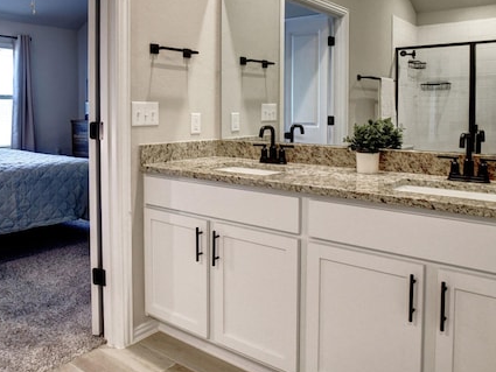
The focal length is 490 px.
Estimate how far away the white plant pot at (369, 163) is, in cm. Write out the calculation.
Edges: (355, 163), (379, 163)
Real span ~ 10.2 cm
Apparent span = 379 - 355 = 24 px
Distance from the camera = focal length * real span / apparent span = 490 * 10.2 / 24 = 208.2 cm
